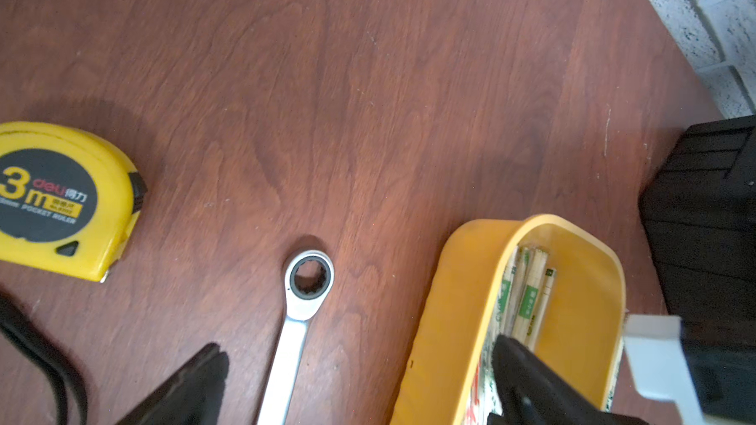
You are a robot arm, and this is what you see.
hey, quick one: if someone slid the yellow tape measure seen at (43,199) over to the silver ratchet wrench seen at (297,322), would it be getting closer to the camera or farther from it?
farther
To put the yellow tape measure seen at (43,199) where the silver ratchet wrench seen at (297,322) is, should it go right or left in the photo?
right
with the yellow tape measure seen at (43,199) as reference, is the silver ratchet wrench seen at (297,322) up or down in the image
down
